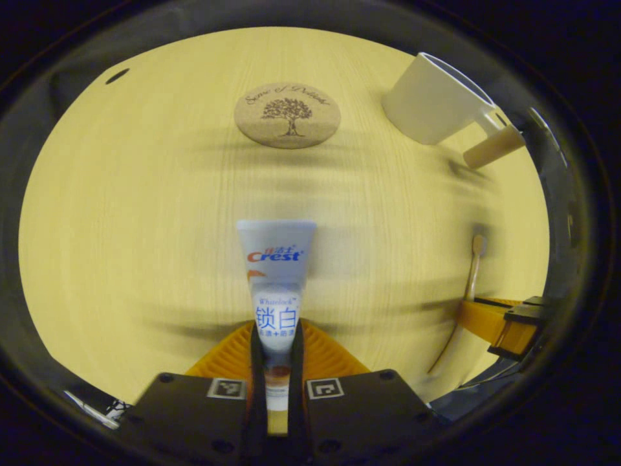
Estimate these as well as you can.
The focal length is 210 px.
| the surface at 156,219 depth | 0.14 m |
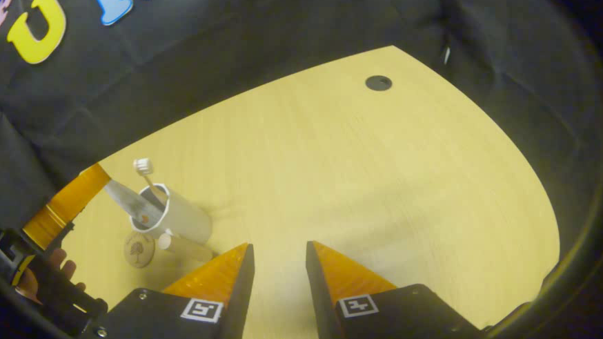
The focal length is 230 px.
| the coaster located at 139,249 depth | 0.29 m |
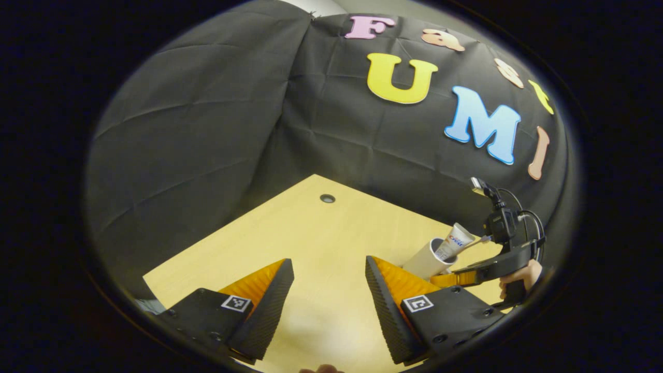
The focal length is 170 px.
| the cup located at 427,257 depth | 0.29 m |
